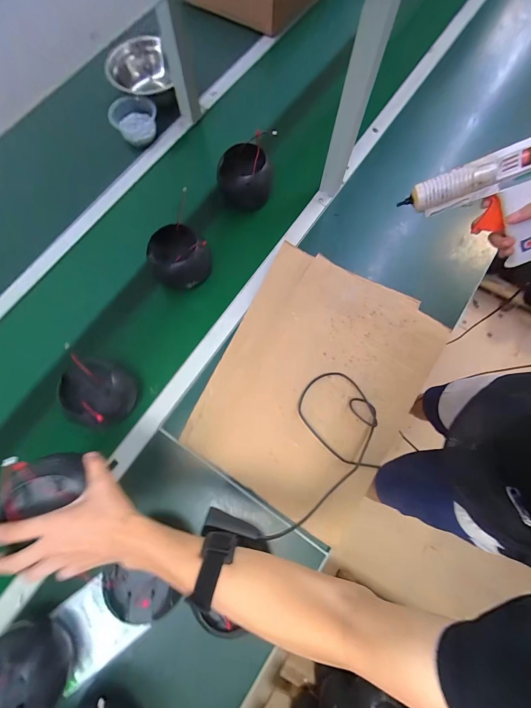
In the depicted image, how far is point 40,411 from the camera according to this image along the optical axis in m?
0.651

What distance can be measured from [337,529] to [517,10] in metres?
1.962

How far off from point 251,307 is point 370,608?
50.6cm

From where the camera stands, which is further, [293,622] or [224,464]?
[224,464]

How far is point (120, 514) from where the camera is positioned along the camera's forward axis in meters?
0.300

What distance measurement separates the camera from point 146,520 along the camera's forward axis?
11.85 inches

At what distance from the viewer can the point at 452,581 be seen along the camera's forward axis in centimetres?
103.5

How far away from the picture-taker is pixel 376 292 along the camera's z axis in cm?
62.7

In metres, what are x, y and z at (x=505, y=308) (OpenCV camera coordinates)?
(1.148, -0.209, 1.360)

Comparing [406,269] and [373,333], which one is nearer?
[373,333]

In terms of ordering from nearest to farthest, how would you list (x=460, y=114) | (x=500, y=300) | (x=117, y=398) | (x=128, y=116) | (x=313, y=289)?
(x=117, y=398)
(x=313, y=289)
(x=128, y=116)
(x=460, y=114)
(x=500, y=300)

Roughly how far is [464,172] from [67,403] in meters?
0.700

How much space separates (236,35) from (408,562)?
2014 mm

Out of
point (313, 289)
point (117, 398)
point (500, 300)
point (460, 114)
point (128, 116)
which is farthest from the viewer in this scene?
point (500, 300)

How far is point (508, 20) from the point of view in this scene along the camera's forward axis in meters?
0.990

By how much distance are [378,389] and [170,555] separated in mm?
460

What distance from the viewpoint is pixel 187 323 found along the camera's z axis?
0.743 metres

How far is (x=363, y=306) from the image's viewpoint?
24.39 inches

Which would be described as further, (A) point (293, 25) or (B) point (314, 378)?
(A) point (293, 25)

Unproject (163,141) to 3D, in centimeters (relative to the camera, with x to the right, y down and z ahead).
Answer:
(-27.5, -56.4, 76.9)

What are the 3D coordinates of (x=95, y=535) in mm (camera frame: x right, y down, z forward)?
(-189, 203, 289)

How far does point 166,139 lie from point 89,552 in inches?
36.64

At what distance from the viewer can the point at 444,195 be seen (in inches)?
16.07
